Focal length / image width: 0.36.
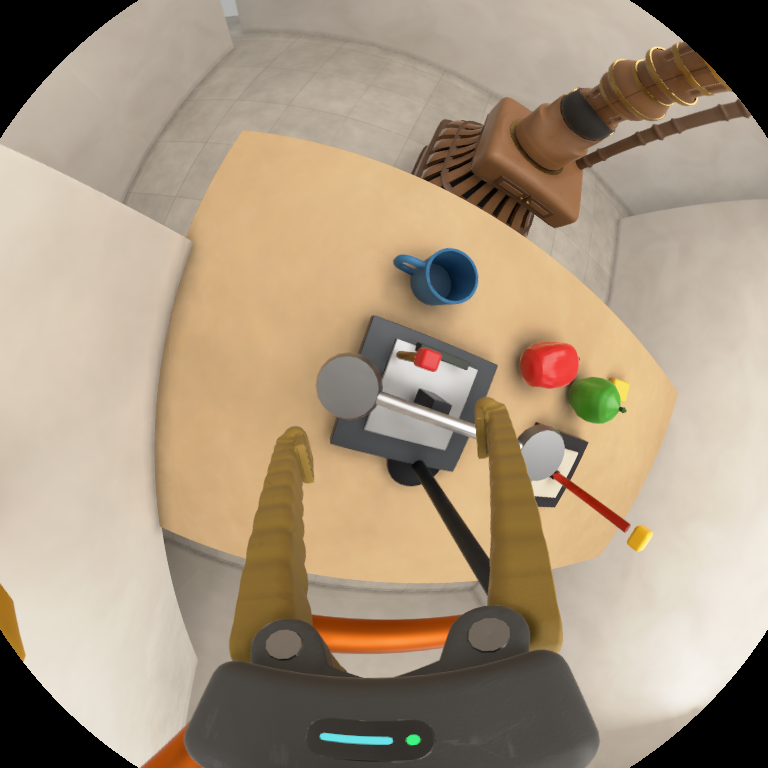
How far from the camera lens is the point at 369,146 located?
40.53 inches

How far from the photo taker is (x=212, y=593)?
3.611 feet

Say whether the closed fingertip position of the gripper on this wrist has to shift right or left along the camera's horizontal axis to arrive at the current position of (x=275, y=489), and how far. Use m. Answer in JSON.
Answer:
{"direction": "left", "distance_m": 0.063}

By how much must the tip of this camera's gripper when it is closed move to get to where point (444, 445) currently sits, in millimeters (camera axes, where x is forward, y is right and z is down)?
(197, 90, 55)

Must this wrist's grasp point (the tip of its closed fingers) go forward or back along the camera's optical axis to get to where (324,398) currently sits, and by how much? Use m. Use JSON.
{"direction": "forward", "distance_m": 0.066}

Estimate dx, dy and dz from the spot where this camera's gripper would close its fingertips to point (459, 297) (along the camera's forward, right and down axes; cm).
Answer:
(12.4, 9.7, -16.2)

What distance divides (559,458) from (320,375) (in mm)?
309

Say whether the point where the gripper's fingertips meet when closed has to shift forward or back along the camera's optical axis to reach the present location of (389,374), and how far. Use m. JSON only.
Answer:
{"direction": "forward", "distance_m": 0.154}

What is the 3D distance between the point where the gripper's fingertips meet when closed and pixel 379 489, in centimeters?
27.4

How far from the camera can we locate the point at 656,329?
1075 millimetres

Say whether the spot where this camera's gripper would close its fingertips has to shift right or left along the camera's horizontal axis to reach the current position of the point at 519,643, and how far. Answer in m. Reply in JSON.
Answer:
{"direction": "right", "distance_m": 0.021}

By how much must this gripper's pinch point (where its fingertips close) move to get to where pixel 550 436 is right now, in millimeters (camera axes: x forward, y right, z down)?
(58, 196, 20)

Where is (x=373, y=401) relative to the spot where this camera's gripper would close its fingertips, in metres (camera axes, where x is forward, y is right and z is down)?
(0.064, -0.018, -0.025)

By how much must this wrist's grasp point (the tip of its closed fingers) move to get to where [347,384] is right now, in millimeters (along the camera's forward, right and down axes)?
(63, -46, -43)

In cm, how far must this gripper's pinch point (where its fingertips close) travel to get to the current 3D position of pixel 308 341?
22.2

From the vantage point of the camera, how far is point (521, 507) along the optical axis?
83 mm

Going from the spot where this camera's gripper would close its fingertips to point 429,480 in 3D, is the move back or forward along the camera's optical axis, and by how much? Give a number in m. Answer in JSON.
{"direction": "forward", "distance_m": 0.145}

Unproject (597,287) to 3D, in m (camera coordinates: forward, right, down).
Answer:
(1.458, 1.521, -0.687)
